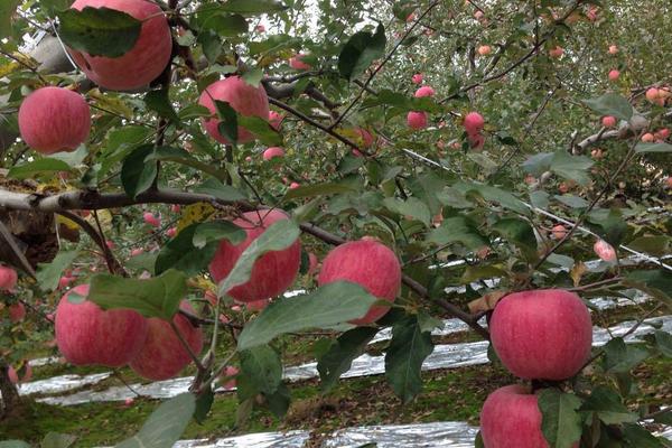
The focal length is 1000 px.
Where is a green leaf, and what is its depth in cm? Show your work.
Pixel: (307, 313)
Edges: (239, 336), (369, 294)
Span in the image = √((369 − 239)² + (336 − 294)²) = 137 px
Real span ≈ 8.6 cm
Distance from the camera = focal length × real span ÷ span in the image = 1000 × 8.6 ÷ 137 = 62.8 cm
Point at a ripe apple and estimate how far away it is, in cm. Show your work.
Pixel: (542, 334)
Edges: (490, 325), (591, 341)
Span in the image = √((591 − 490)² + (341 − 325)²) = 102 px
Real span ≈ 9.4 cm
Distance from the camera = focal length × real span ÷ span in the image = 1000 × 9.4 ÷ 102 = 92.2 cm
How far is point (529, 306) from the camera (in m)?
0.914
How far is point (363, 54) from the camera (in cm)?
105.1
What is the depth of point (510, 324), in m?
0.921
